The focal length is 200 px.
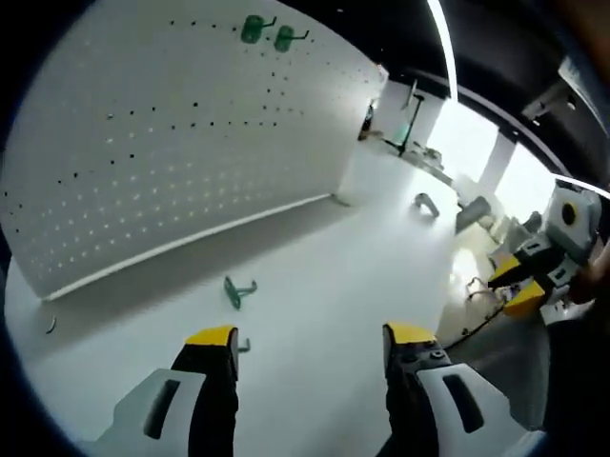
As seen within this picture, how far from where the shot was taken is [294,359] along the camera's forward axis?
193mm

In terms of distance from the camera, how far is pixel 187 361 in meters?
0.06

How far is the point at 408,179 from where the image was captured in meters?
1.03

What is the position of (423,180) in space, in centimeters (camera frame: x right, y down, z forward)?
(79.5, -35.9, 119.9)

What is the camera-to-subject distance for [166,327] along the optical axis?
0.560ft

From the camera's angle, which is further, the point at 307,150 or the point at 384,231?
the point at 384,231

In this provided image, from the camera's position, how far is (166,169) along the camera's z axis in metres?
0.19

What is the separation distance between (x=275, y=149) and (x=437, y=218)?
68.4 centimetres

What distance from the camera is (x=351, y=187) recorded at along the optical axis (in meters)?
0.64

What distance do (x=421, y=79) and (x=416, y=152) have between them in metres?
2.96

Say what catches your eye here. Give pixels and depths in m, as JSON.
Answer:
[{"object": "white table", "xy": [362, 275], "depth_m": 0.330}, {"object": "green plastic hook", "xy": [238, 290], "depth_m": 0.245}, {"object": "white perforated pegboard", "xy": [181, 143], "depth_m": 0.189}]

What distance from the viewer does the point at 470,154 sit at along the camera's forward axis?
3.68 metres

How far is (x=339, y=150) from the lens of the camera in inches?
17.58

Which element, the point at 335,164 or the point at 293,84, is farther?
the point at 335,164

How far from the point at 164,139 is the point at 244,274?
20.5cm

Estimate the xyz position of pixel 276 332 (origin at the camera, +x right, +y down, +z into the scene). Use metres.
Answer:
(-0.036, 0.117, 0.215)

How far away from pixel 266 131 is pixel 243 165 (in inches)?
2.41

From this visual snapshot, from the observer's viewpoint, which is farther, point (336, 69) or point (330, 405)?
point (336, 69)
